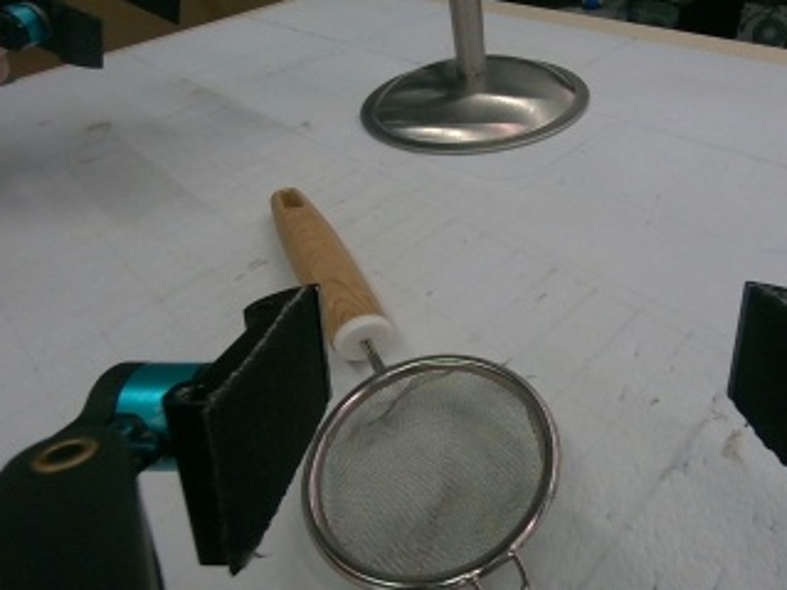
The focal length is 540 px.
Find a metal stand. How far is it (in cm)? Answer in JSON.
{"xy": [474, 102], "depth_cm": 33.0}
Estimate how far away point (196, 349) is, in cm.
20.0
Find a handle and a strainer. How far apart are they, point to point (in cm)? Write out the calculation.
Handle: at (358, 327), depth ≈ 17.6 cm
Strainer: at (432, 470), depth ≈ 15.5 cm
Gap across the image ≈ 4.8 cm
Depth gap = 17.6 − 15.5 = 2.1 cm
Total distance = √(gap across the image² + depth gap²) = √(4.8² + 2.1²) = 5.2 cm
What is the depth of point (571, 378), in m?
0.175
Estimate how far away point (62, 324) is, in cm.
22.0
